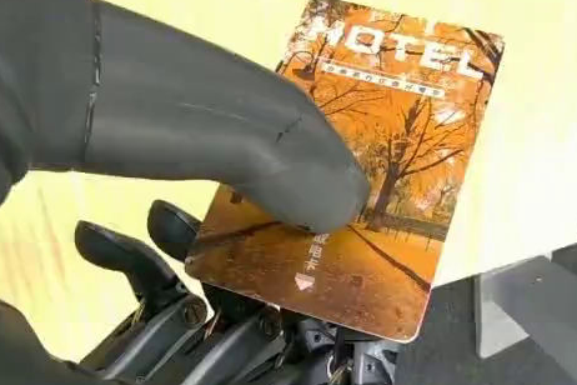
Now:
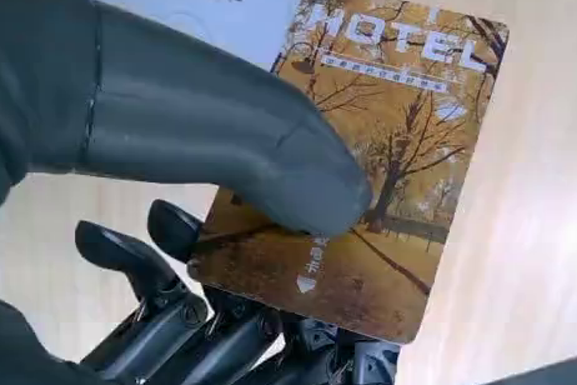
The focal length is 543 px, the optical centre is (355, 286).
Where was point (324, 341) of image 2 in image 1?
moved
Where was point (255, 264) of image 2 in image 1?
moved
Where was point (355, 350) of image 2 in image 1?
moved
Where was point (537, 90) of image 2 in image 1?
out of view
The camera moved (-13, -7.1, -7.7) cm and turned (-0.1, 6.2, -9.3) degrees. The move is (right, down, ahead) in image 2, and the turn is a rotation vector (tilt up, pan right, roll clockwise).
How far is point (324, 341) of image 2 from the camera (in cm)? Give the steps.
Same point in image 1: it moved, so can't triangulate
Estimated depth ≈ 12.8 cm
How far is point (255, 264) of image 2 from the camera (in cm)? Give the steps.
Same point in image 1: it moved, so can't triangulate
Estimated depth ≈ 12.4 cm
